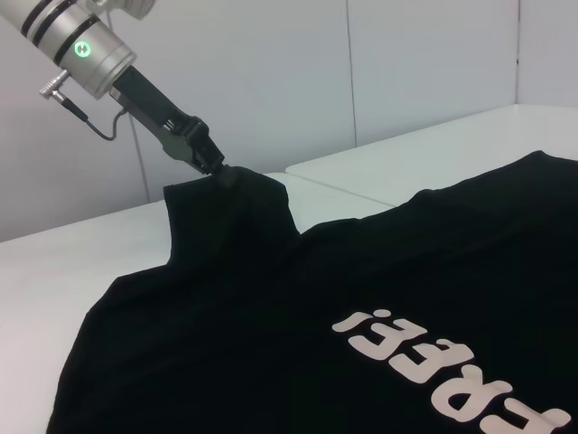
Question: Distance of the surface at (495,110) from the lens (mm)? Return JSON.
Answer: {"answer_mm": 1148}

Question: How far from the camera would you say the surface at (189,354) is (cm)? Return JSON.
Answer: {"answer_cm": 40.6}

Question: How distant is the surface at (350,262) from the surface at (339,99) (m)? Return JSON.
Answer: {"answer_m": 0.531}

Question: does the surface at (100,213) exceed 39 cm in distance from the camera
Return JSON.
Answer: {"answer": true}

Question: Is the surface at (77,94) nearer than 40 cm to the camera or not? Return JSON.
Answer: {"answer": false}

